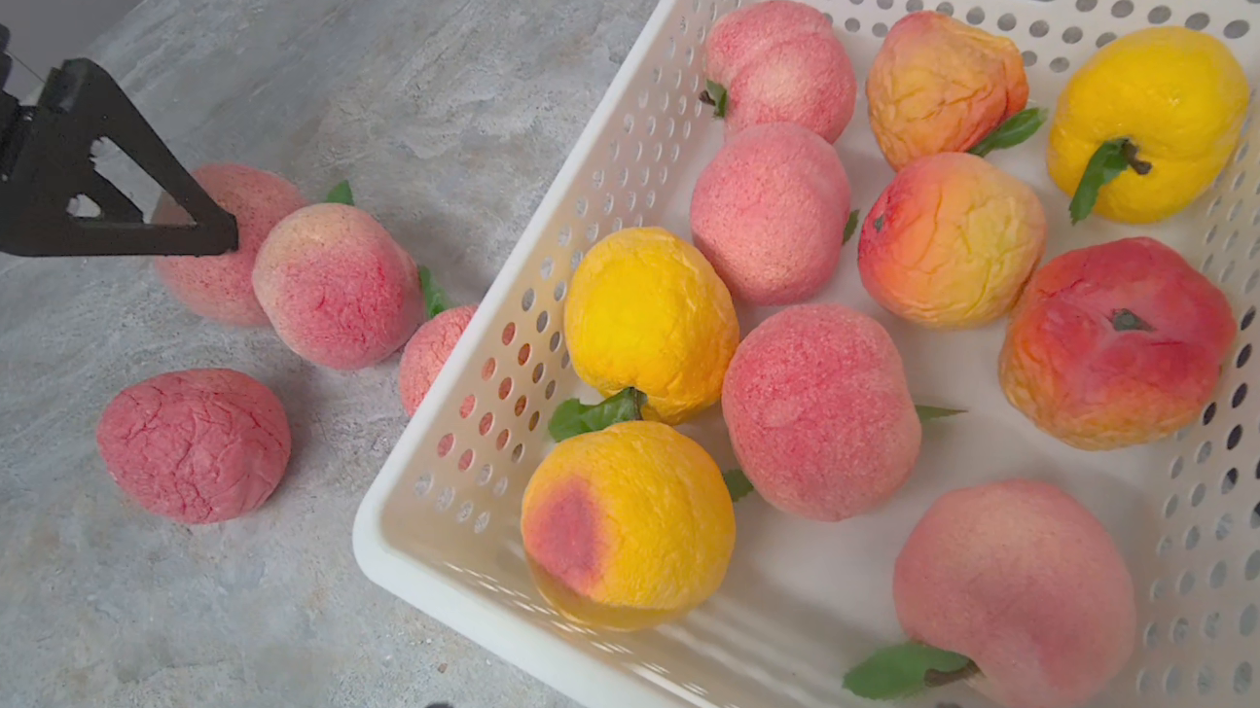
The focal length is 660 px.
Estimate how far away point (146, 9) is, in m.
0.501
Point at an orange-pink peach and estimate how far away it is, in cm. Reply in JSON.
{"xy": [1017, 593], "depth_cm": 19.4}
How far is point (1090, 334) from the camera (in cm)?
22.3
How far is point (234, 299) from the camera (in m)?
0.304
